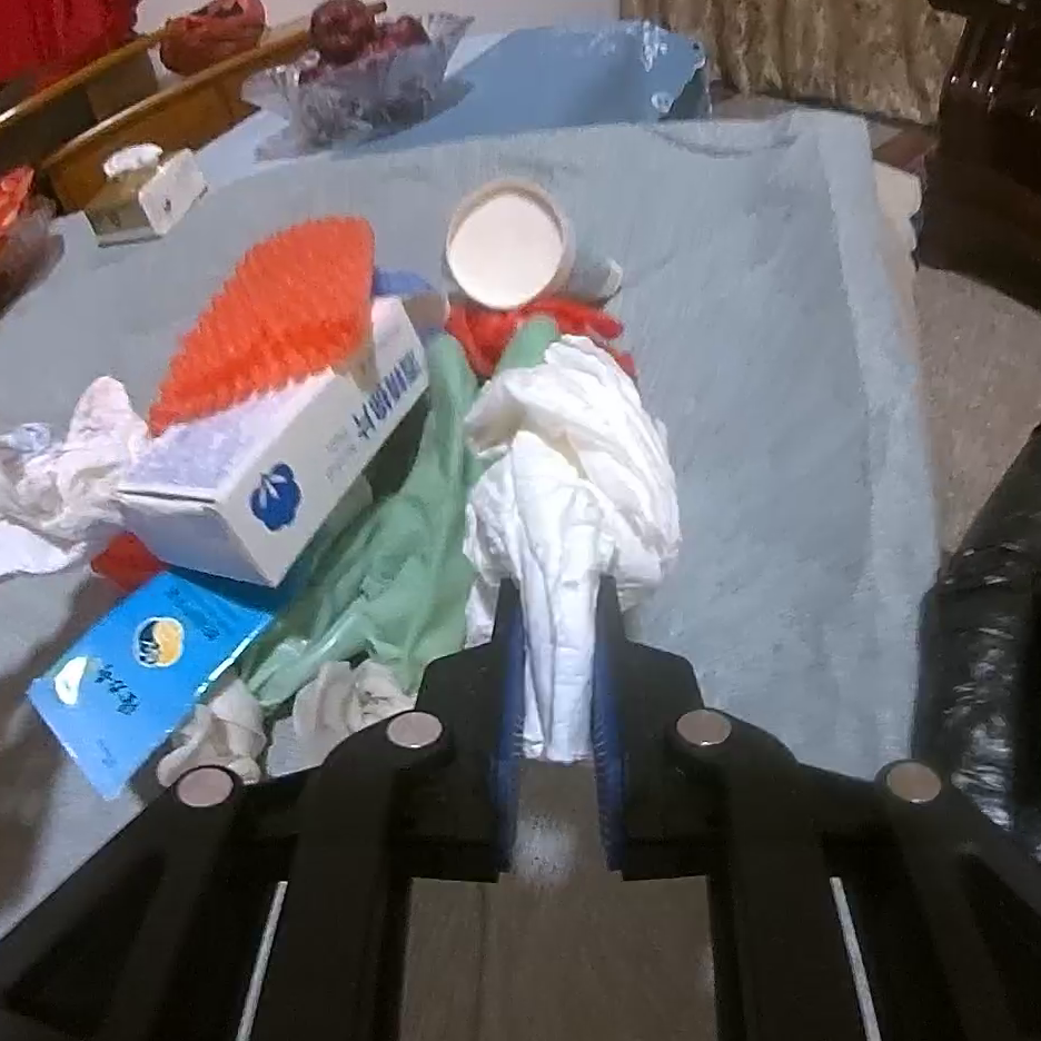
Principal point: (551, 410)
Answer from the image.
Write the position of the white tissue wad relative to the camera as x, y, z, in centimetres, using the axes x forward, y right, z up.
(12.6, 0.4, -1.2)
Give the paper cup's coordinates in the camera frame, in centimetres, with axes x forward, y right, z up.
(26.6, -2.0, 7.1)
